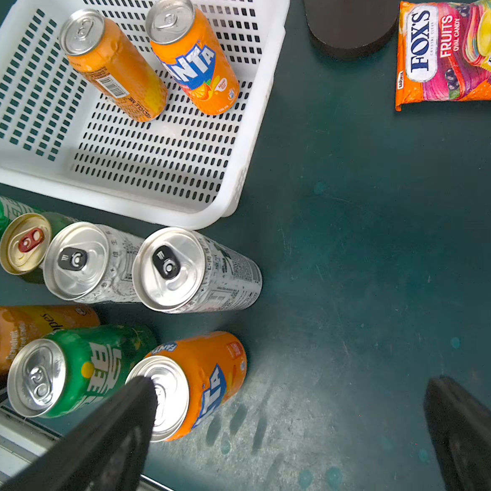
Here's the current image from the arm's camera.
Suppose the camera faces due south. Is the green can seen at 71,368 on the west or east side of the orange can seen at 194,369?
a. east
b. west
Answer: a
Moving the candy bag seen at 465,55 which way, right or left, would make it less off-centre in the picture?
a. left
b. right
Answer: a
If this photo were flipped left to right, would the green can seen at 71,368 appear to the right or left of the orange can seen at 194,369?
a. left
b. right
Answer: b
